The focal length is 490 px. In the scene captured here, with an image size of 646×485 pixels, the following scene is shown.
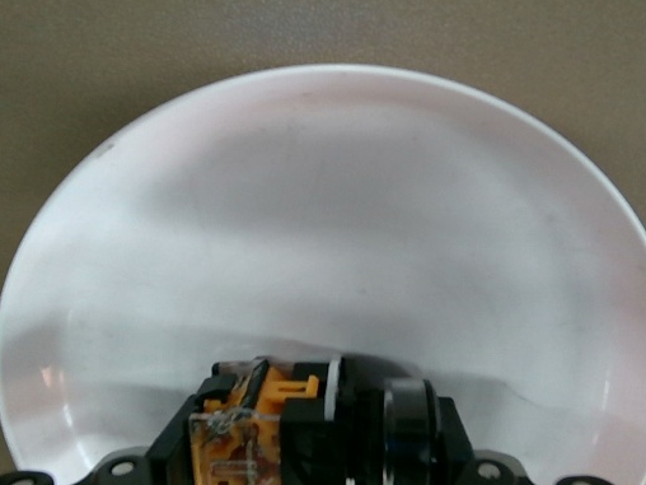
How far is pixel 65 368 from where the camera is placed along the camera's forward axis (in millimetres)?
146

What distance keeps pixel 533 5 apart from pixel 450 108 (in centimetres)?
3.7

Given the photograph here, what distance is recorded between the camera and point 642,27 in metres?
0.119

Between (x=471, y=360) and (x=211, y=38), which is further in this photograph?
(x=471, y=360)

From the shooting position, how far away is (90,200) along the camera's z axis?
4.90 inches

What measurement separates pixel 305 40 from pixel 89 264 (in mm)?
83

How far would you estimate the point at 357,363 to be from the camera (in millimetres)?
149

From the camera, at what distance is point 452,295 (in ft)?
0.461

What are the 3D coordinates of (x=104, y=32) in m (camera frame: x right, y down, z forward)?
(-0.054, -0.053, 0.126)

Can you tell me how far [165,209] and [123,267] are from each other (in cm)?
2.1

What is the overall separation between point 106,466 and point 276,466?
40 mm

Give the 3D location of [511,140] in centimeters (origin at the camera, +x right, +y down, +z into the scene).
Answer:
(4.5, -2.4, 11.5)

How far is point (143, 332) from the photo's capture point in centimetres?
14.8

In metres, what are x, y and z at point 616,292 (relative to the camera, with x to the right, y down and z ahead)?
(0.080, 0.014, 0.128)

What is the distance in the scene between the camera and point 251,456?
0.126 m

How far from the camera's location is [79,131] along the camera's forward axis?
134 mm

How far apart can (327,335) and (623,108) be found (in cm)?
10.3

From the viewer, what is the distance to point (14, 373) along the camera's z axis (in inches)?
5.41

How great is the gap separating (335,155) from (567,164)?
0.187 ft
